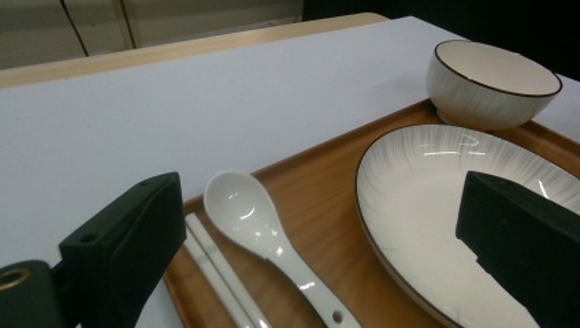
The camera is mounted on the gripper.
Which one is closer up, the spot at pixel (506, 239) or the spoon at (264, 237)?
spot at pixel (506, 239)

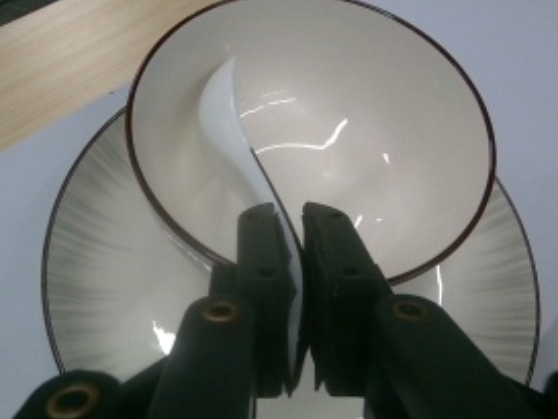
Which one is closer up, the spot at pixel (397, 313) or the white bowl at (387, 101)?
spot at pixel (397, 313)

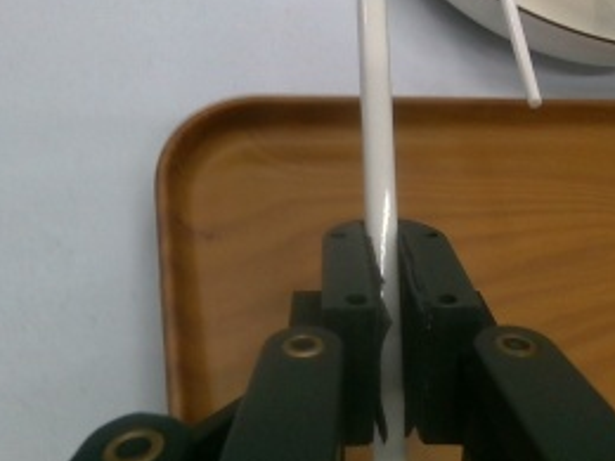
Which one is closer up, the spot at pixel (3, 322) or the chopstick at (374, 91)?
chopstick at (374, 91)

